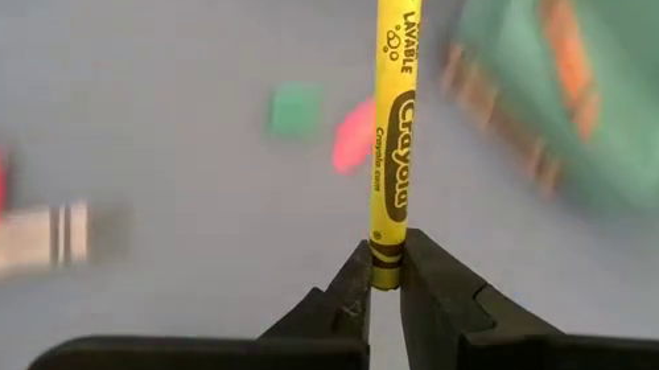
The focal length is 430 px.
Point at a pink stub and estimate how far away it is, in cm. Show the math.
Location: (354, 132)
Edges: (351, 169), (356, 108)
Apparent size = √((356 − 351)² + (169 − 108)²) = 61 px
Real size ≈ 2.8 cm
Depth = focal length × real size / apparent size = 430 × 2.8 / 61 = 19.7 cm
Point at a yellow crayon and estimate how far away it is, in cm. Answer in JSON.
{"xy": [392, 105], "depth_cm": 8.3}
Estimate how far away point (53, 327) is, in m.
0.146
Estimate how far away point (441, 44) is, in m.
0.218
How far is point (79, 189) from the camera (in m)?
0.159
